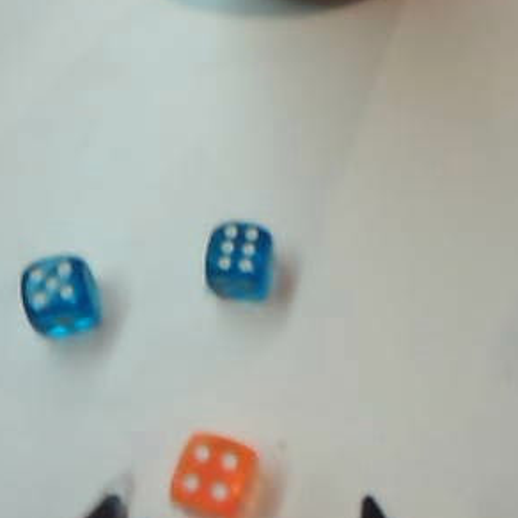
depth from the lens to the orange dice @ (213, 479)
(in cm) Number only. 13.0
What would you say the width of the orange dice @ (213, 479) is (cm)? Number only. 1.3
